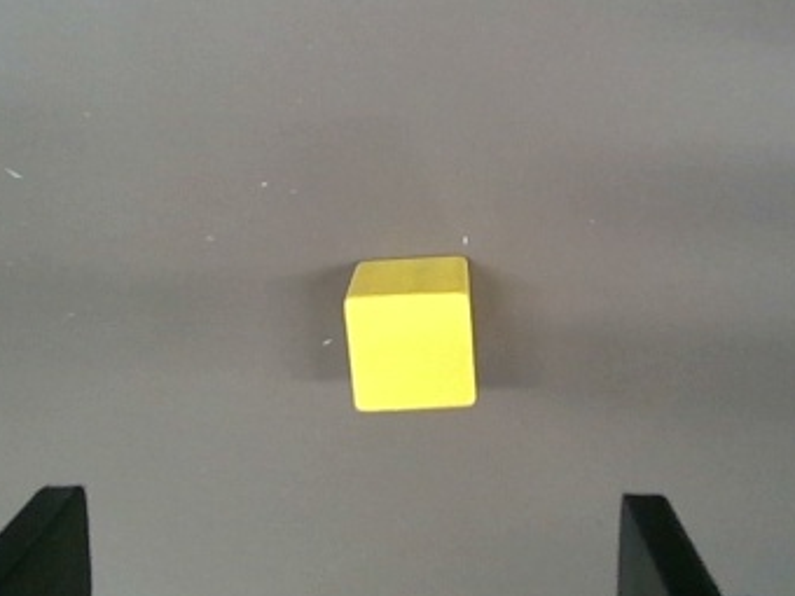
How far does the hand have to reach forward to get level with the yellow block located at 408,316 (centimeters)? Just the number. 18.9
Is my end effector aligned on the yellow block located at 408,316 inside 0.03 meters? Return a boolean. true
